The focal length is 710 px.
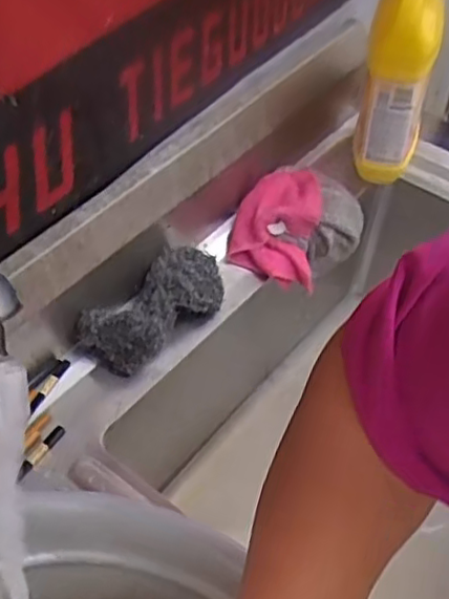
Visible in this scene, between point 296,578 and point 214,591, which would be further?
point 214,591

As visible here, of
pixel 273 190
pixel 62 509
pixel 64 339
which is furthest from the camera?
pixel 273 190

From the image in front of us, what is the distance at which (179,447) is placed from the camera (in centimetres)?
88.7

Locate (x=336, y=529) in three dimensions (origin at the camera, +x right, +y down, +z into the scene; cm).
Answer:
(5.3, 10.8, 32.8)

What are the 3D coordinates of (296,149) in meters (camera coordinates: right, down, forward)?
(0.088, -0.183, 0.896)

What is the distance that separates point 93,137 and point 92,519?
336 mm

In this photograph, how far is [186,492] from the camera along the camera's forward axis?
33.99 inches

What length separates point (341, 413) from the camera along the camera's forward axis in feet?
1.099

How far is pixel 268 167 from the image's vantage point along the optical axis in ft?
2.873

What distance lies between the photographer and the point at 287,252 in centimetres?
78.8

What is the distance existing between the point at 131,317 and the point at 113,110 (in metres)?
0.187

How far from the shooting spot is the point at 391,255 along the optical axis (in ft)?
3.341

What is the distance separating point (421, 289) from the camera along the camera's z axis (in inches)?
12.38

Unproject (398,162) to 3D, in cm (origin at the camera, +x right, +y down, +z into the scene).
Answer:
(20.5, -16.1, 86.4)

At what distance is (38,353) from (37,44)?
10.96 inches

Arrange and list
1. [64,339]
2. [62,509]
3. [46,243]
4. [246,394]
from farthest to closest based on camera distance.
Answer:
[246,394] > [64,339] > [46,243] > [62,509]

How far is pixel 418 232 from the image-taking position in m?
0.979

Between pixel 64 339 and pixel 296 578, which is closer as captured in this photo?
pixel 296 578

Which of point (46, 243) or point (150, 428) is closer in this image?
point (46, 243)

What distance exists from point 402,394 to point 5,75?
363mm

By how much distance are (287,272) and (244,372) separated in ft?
0.557

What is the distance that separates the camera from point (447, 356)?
0.951 feet

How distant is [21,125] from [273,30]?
402 millimetres
